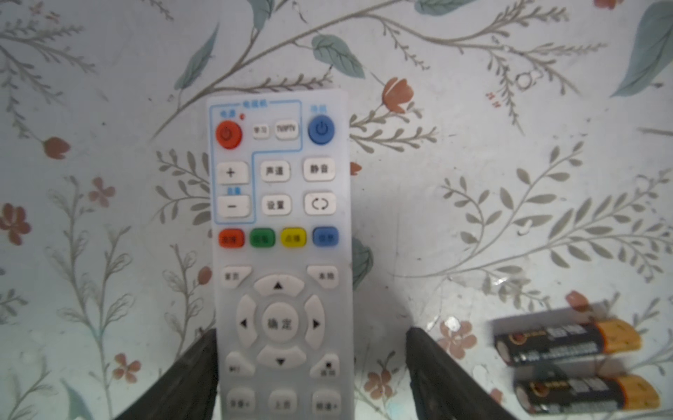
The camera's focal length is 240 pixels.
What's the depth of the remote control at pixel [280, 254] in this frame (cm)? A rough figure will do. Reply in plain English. From the lens, the remote control at pixel [280, 254] is about 8 centimetres away.
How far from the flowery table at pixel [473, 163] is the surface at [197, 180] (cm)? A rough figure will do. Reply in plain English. As the crow flies, the surface at [197, 180] to the flowery table at pixel [473, 163] is 11 centimetres.
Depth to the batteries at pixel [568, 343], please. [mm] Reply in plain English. Along the camera's viewing axis, the batteries at pixel [568, 343] is 84 millimetres out.
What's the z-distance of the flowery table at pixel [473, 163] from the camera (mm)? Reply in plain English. From where the picture was taken, the flowery table at pixel [473, 163] is about 90 millimetres away.
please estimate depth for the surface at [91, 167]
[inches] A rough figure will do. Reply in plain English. The camera sees the surface at [91, 167] at a depth of 4 inches.
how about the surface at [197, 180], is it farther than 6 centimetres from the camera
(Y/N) Y
